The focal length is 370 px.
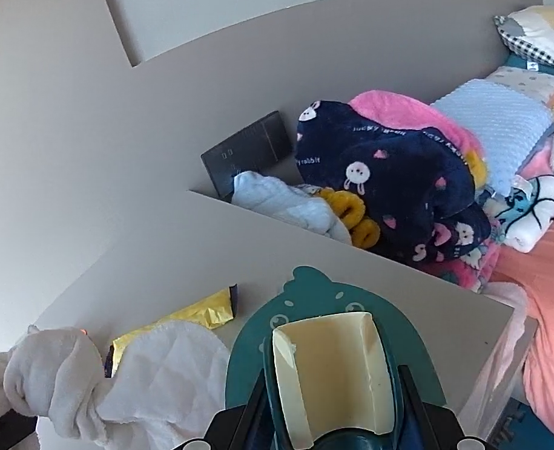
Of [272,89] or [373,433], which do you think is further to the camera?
[272,89]

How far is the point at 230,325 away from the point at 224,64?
1.424 ft

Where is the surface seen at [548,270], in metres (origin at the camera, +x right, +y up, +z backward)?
(0.487, -0.065, -0.538)

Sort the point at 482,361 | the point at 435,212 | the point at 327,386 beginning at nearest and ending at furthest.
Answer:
1. the point at 327,386
2. the point at 482,361
3. the point at 435,212

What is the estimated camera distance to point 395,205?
47.6cm

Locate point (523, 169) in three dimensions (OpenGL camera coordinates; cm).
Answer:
(50.8, 13.9, -65.5)

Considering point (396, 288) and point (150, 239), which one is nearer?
point (396, 288)

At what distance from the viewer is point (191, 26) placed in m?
0.512

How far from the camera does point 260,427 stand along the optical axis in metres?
0.084

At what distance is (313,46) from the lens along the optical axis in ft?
2.204

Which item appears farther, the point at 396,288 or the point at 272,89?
the point at 272,89

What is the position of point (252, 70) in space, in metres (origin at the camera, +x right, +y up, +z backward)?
(-0.050, 0.268, -0.603)

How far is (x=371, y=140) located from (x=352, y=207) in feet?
0.388

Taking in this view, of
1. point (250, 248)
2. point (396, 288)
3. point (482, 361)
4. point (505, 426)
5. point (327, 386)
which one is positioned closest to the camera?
point (327, 386)

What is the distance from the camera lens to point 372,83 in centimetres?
80.9

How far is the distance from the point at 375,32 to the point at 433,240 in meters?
0.558

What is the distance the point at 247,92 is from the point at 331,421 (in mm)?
602

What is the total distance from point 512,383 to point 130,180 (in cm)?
69.5

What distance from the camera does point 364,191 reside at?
1.683ft

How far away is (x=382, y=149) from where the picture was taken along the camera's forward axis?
1.689 ft

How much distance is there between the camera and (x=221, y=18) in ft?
1.766

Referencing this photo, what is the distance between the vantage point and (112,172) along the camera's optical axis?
1.640 feet

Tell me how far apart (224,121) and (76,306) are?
1.190ft
